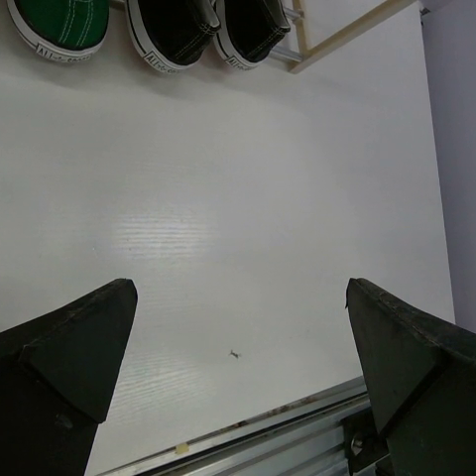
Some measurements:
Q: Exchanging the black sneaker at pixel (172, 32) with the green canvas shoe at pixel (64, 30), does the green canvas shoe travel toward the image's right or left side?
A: right
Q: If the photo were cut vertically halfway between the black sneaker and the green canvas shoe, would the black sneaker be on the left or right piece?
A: right
